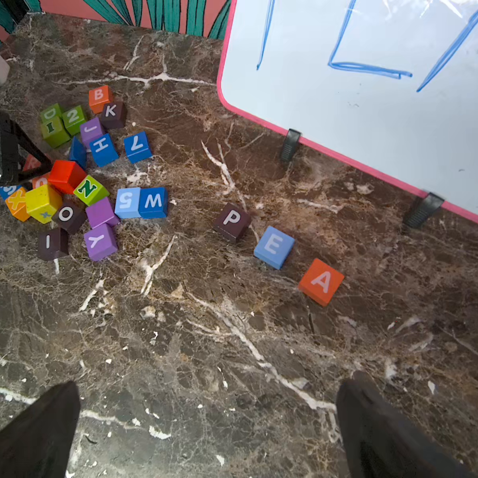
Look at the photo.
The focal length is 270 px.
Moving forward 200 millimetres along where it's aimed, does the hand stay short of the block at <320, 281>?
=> no
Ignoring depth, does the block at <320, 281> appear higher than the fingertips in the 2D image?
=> Yes.
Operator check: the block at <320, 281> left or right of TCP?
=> Right, no doubt.
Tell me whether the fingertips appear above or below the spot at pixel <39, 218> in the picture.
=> The fingertips appear below the spot at pixel <39, 218> in the picture.
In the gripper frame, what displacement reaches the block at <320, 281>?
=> Shift 107 millimetres right, 50 millimetres down and 146 millimetres forward.
